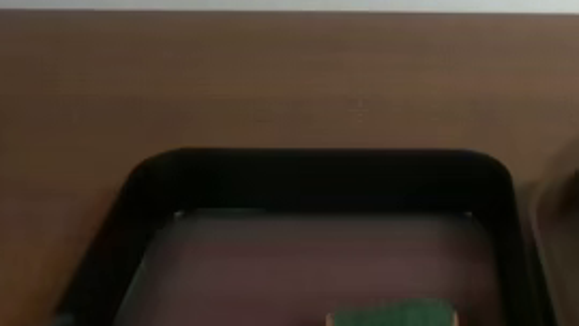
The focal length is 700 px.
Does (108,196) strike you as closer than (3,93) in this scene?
Yes

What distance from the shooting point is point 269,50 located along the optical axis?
56.2 cm

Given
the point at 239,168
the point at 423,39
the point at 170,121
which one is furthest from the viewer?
the point at 423,39

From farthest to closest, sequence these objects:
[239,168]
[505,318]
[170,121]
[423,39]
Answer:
[423,39], [170,121], [239,168], [505,318]

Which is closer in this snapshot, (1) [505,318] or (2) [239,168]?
(1) [505,318]

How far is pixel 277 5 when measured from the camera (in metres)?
0.625

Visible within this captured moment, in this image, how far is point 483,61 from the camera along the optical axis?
0.521 metres

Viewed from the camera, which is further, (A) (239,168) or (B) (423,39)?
(B) (423,39)

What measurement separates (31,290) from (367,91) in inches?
9.60

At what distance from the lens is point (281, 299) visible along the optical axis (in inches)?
13.18

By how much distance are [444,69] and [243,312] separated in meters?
0.267

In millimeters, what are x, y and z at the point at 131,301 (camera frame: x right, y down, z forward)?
(-68, 62, 345)

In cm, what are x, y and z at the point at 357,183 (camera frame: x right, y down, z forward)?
(3.7, 1.1, 37.5)

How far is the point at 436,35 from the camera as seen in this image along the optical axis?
0.567m

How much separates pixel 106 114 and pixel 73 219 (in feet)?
0.361

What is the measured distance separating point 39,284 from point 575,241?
26.4 centimetres

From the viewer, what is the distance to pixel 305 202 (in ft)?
1.261

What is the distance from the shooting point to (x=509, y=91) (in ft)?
1.578

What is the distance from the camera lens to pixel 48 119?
1.630ft

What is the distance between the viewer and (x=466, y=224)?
366 mm

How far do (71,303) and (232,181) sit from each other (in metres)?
0.099

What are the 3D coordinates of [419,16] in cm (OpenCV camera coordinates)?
(11.4, -12.9, 59.9)

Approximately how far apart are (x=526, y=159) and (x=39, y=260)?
10.66 inches
